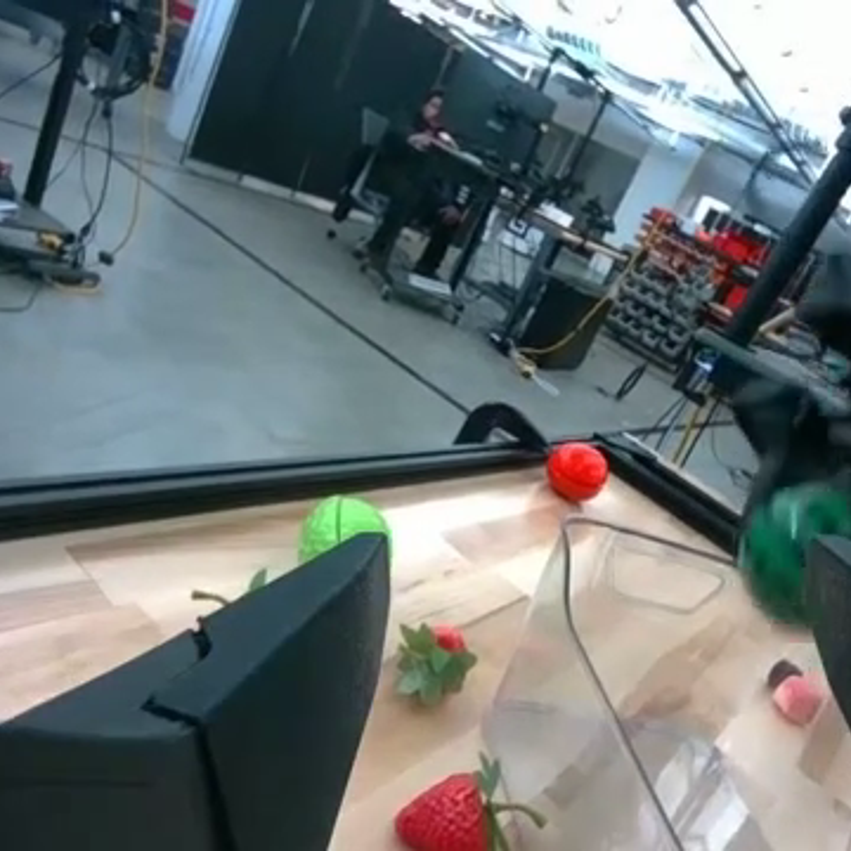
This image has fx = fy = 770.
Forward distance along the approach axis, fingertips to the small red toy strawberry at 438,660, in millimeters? 182 millimeters ahead.
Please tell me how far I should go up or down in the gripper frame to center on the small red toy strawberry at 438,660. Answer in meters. The gripper's vertical error to the small red toy strawberry at 438,660, expressed in its own frame, is 0.151 meters down.
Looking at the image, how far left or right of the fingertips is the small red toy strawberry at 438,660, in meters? Roughly 0.051 meters to the left for the small red toy strawberry at 438,660.
